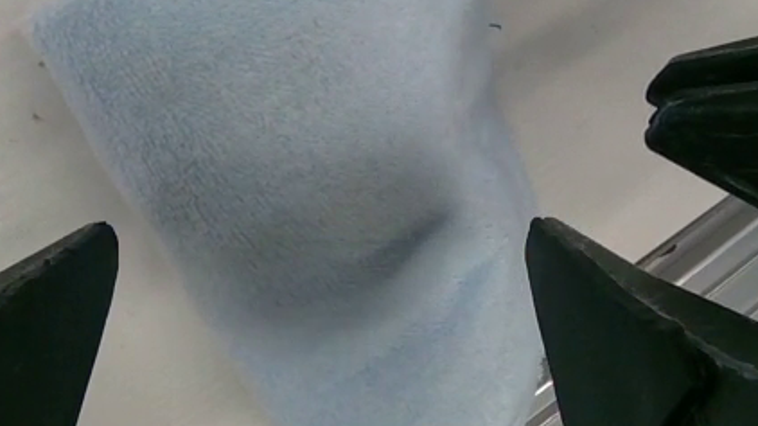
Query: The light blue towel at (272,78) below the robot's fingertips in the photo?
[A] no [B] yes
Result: A
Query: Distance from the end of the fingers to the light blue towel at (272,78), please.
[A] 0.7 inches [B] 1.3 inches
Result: B
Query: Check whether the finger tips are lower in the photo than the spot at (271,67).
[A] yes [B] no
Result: A
